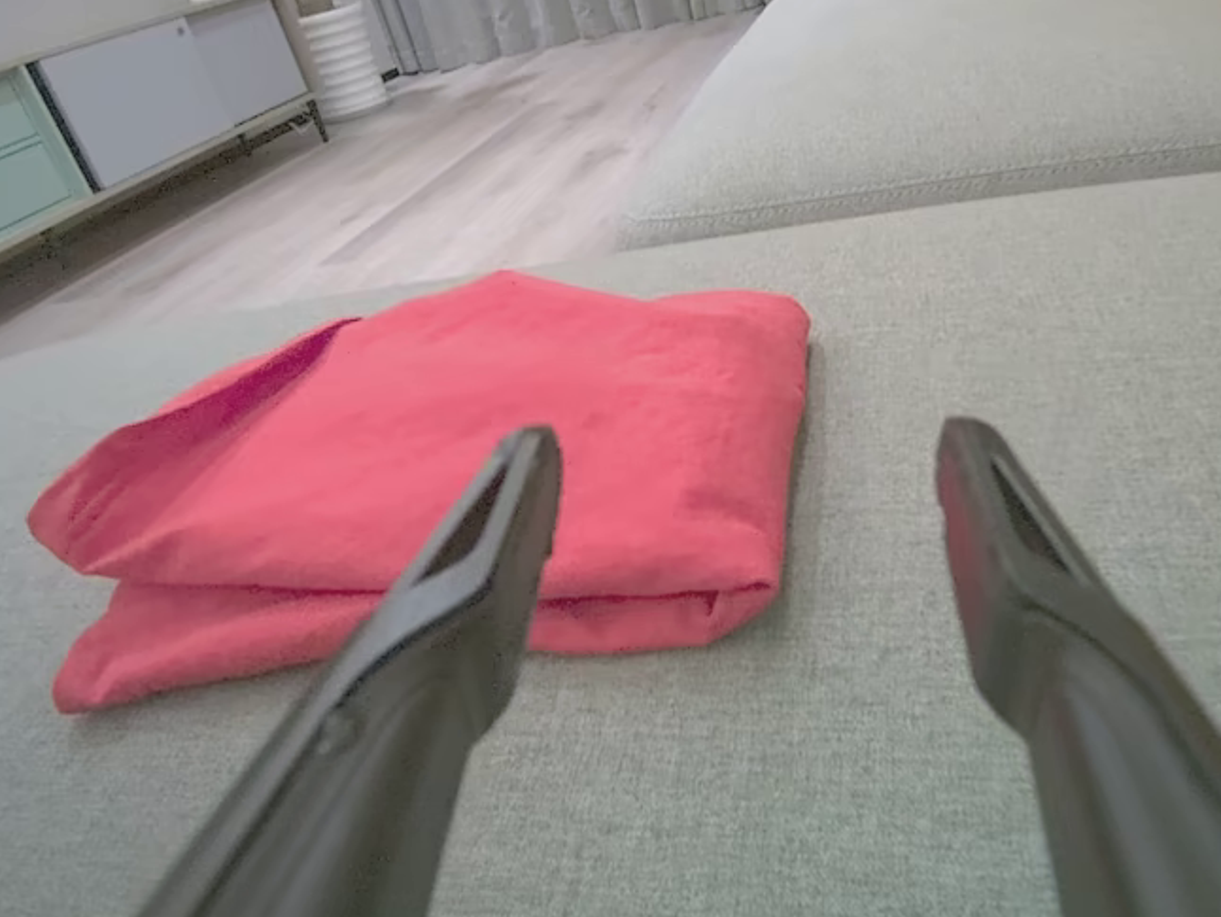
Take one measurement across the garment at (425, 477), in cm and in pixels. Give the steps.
Real span ≈ 22.2 cm
Opposite edges: (28, 519), (793, 439)
Apparent span = sqrt((793 - 28)^2 + (519 - 439)^2) = 769 px
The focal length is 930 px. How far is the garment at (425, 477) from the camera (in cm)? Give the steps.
Depth = focal length * real span / apparent span = 930 * 22.2 / 769 = 26.8 cm
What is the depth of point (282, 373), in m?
0.33
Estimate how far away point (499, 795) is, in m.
0.20
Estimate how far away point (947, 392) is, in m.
0.29
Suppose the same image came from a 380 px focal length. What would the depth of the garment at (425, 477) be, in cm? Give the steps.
Depth = focal length * real span / apparent span = 380 * 22.2 / 769 = 11.0 cm
